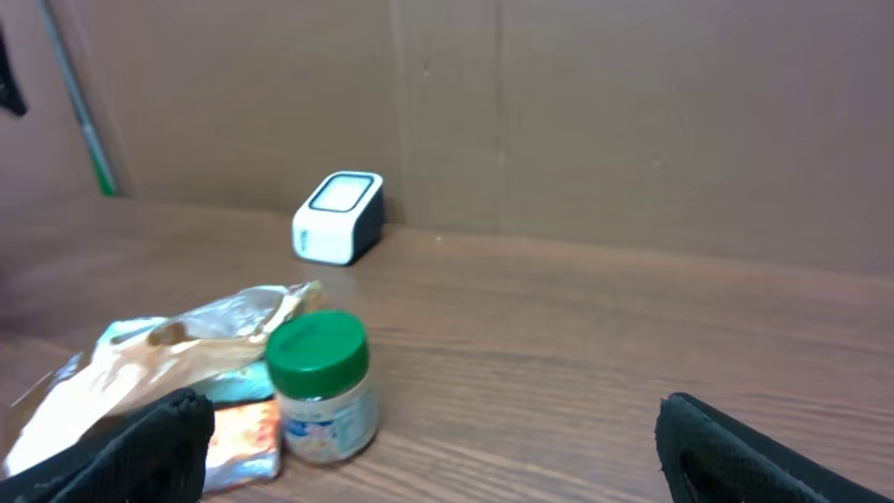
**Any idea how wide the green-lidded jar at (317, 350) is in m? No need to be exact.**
0.06

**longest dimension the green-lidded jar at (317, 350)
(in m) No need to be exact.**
0.10

